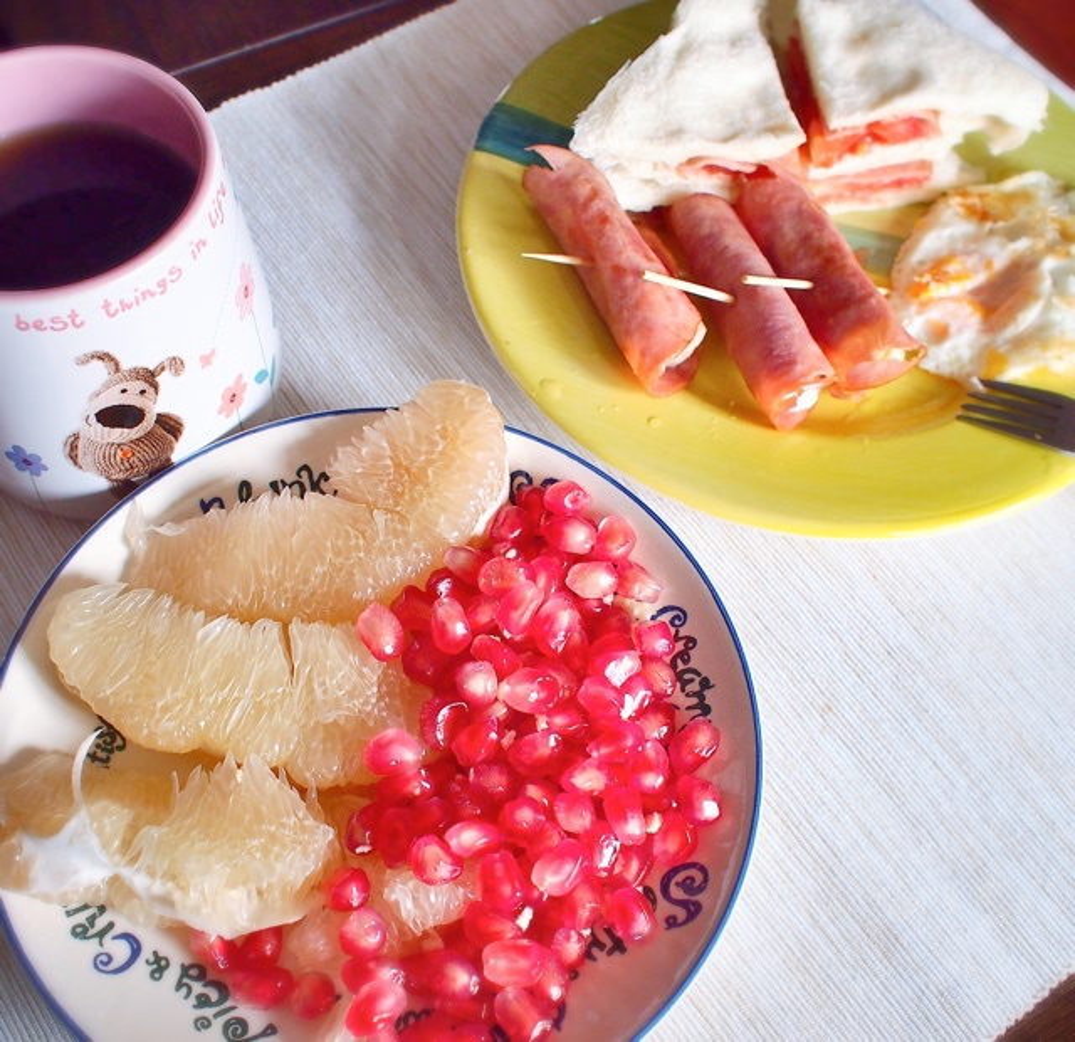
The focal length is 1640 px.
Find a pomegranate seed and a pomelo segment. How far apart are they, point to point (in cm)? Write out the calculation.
Pomegranate seed: at (444, 975), depth ≈ 35.2 cm
Pomelo segment: at (345, 530), depth ≈ 38.5 cm
Difference in the image plane ≈ 9.9 cm
Depth difference = 38.5 − 35.2 = 3.3 cm
Total distance = √(difference in the image plane² + depth difference²) = √(9.9² + 3.3²) = 10.4 cm
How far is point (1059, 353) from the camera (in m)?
0.444
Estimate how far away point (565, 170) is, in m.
0.467
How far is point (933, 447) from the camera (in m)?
0.432
